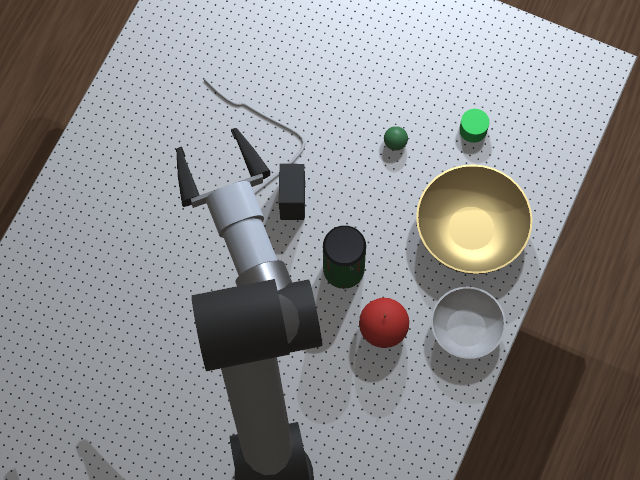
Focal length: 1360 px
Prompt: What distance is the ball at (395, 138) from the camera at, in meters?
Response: approx. 2.20 m

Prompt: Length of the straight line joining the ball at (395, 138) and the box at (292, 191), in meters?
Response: approx. 0.20 m

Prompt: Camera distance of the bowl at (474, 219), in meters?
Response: approx. 2.19 m

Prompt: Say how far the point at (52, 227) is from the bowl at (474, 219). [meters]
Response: approx. 0.68 m

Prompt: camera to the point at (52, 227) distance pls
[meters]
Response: approx. 2.19 m

